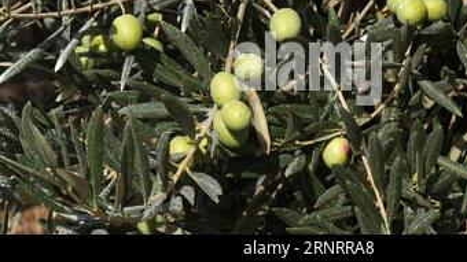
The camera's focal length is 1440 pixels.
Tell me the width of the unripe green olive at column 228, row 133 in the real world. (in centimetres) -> 2.3 cm
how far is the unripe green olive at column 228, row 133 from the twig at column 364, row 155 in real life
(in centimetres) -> 10.0 cm
